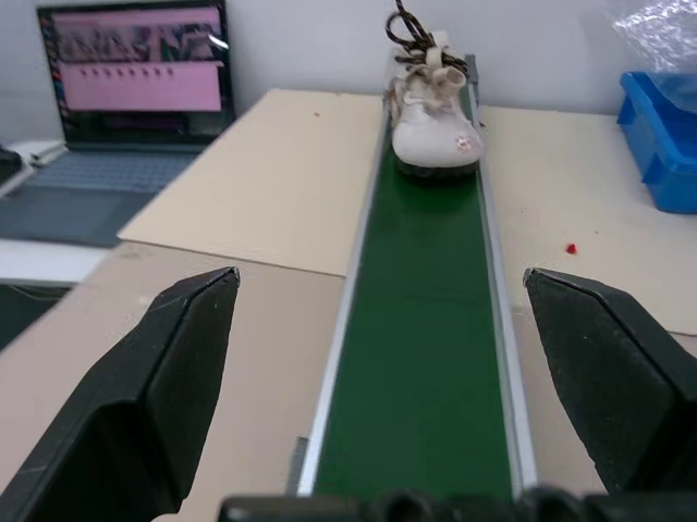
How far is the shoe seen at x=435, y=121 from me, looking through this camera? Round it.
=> 34 cm from the camera.
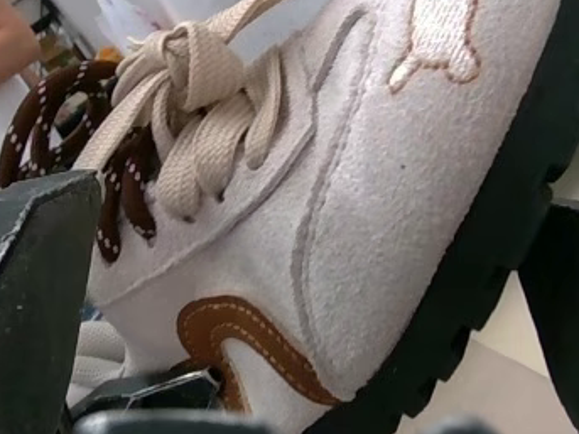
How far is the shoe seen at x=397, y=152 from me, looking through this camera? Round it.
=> 9 cm from the camera.
